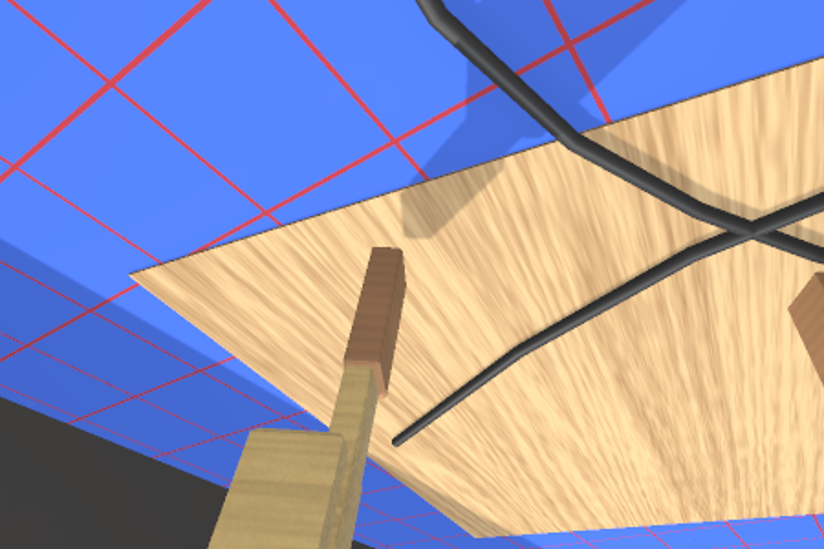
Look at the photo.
To grab the spot at (462, 136), do I steer left or right? left
Fingertips to the spot at (766, 372), what's the distance? roughly 8.8 centimetres
